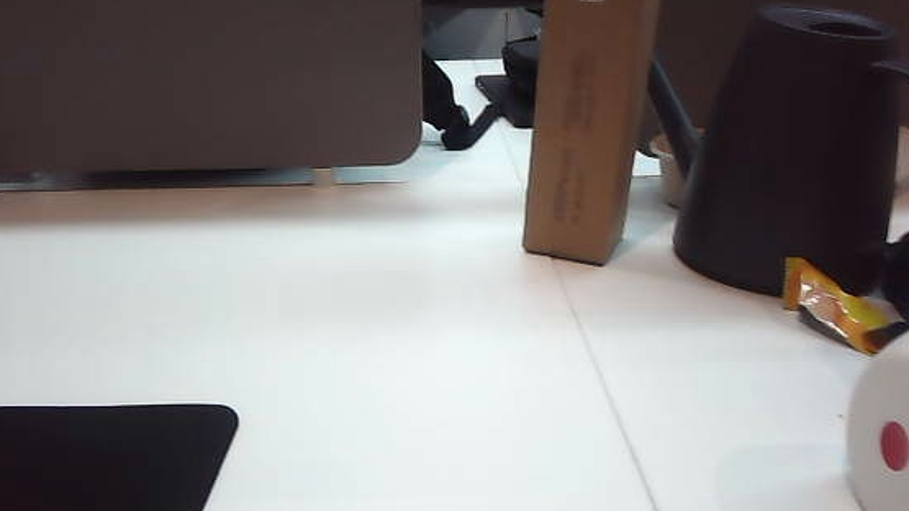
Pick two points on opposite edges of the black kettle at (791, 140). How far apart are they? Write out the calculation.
Real size ~ 16.2 cm
Edge pixels: (791, 7), (791, 254)
Size in pixels = 254 - 7 = 247 px
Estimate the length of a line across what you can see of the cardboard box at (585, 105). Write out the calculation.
Real size ~ 7.6 cm
Edge pixels: (536, 99), (643, 112)
Size in pixels = sqrt((643 - 536)**2 + (112 - 99)**2) = 108 px
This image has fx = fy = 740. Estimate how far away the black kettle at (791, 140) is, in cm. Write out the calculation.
Depth = focal length * real size / size in pixels = 740 * 16.2 / 247 = 48.5 cm
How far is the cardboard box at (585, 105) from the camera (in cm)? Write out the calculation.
Depth = focal length * real size / size in pixels = 740 * 7.6 / 108 = 52.1 cm
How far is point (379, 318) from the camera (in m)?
0.50
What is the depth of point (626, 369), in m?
0.43
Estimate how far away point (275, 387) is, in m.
0.42
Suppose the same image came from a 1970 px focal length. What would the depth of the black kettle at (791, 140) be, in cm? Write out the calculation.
Depth = focal length * real size / size in pixels = 1970 * 16.2 / 247 = 129.2 cm
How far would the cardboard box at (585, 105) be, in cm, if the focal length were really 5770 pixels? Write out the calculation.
Depth = focal length * real size / size in pixels = 5770 * 7.6 / 108 = 406.0 cm
